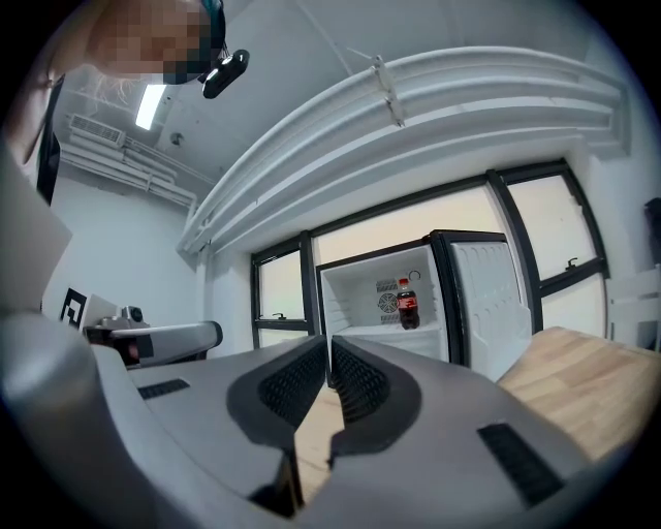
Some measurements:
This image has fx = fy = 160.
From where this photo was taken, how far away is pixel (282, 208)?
1.397 meters

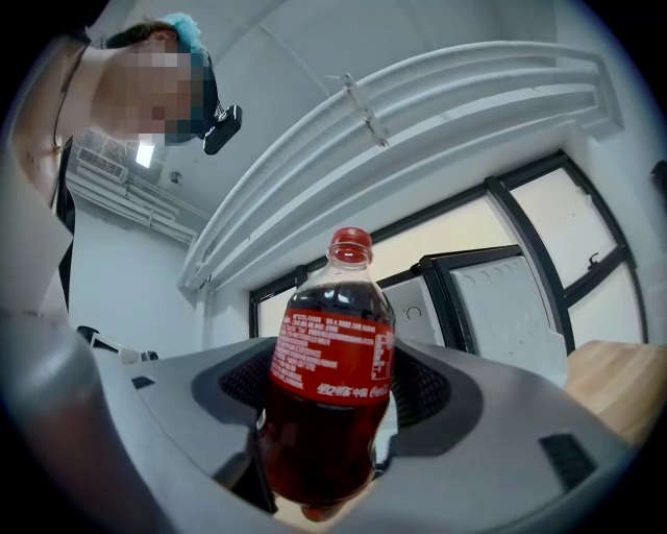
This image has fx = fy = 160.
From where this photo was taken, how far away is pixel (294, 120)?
1.410 meters

